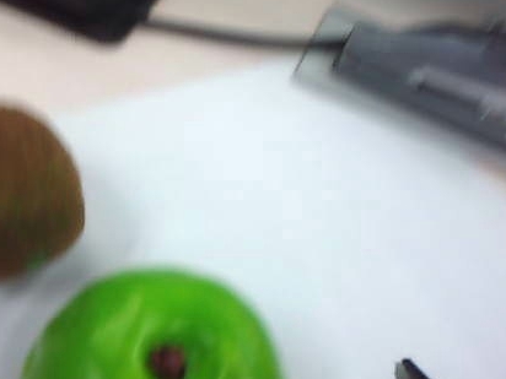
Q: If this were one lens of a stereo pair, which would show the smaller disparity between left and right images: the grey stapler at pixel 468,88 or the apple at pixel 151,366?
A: The grey stapler
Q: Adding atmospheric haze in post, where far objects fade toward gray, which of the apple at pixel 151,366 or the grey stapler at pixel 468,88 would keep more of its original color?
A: The apple
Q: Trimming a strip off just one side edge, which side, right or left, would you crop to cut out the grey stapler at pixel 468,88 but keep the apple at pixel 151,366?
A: Right
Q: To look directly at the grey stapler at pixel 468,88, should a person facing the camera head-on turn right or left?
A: Left
